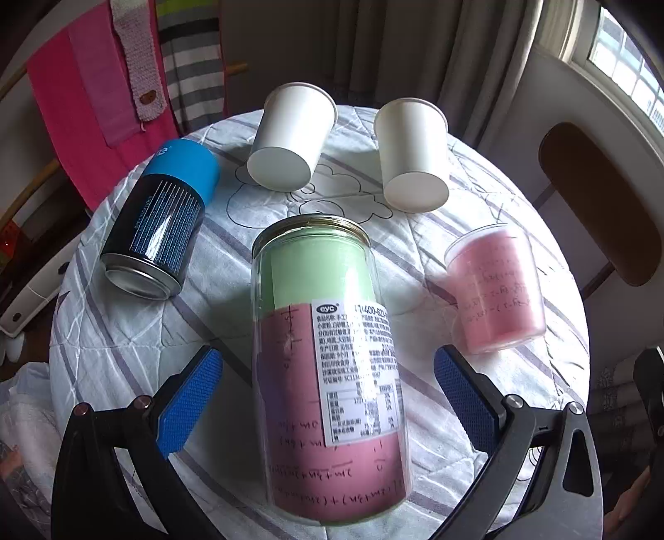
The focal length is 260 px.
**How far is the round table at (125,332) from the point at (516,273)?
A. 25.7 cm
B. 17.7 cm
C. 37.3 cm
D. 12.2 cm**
A.

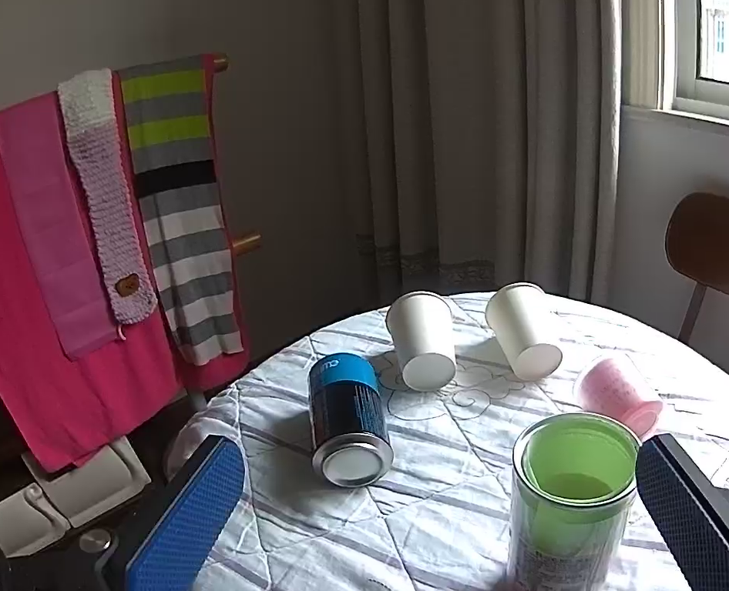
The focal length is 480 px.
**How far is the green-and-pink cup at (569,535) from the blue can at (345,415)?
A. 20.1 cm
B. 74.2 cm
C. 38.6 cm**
A.

